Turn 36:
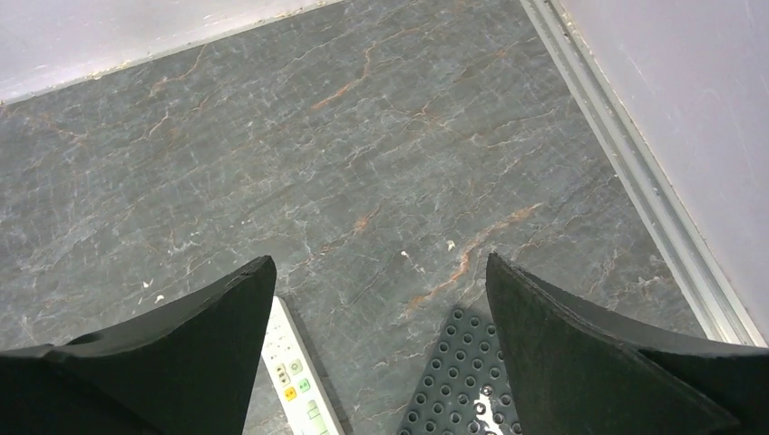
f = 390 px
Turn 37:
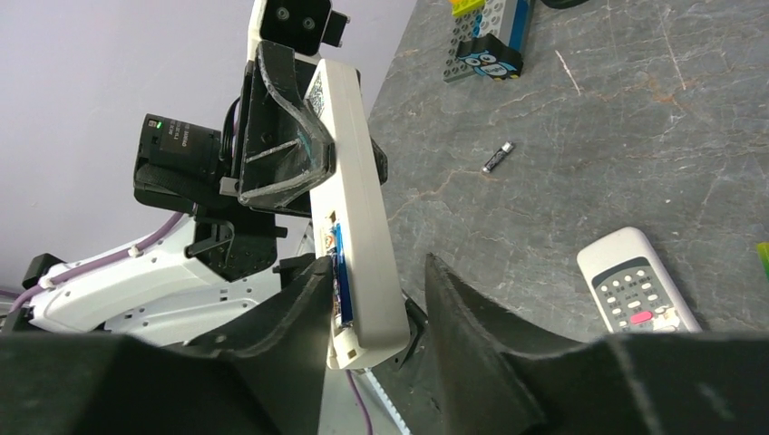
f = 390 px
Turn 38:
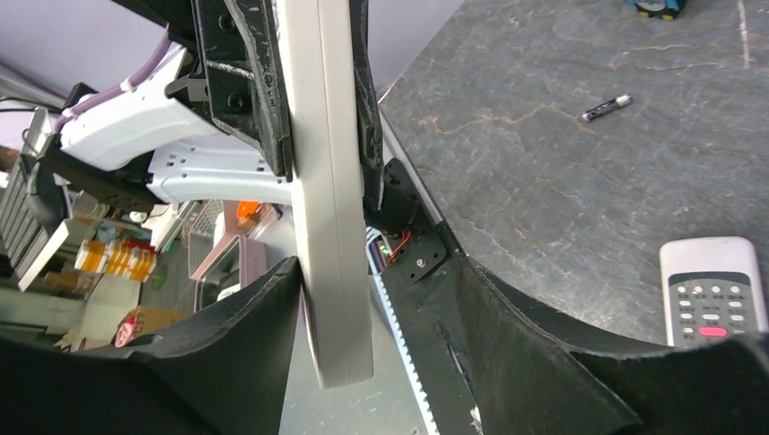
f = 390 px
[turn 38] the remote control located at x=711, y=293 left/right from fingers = right by 23.1 cm
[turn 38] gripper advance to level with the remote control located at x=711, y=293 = 4.9 cm
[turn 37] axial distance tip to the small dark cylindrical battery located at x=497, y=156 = 25.1 cm
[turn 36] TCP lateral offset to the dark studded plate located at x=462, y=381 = right by 7.2 cm
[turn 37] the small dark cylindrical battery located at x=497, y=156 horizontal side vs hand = right
